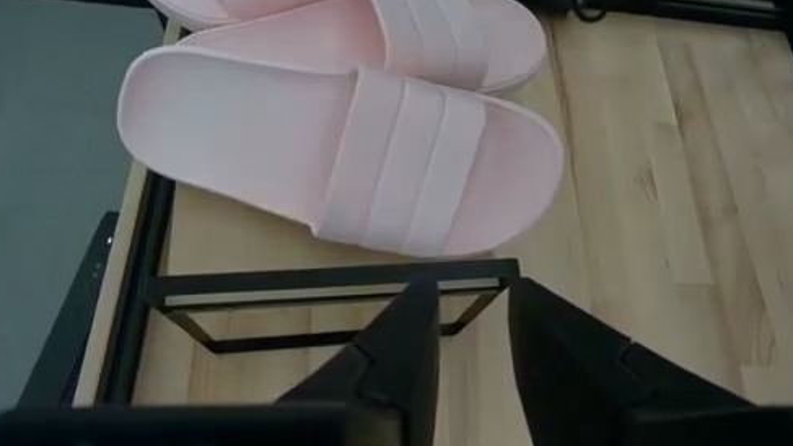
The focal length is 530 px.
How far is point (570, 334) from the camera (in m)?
0.08
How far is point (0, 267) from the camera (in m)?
1.22
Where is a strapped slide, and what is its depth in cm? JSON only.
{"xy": [411, 163], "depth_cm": 29.3}
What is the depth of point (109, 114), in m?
1.43
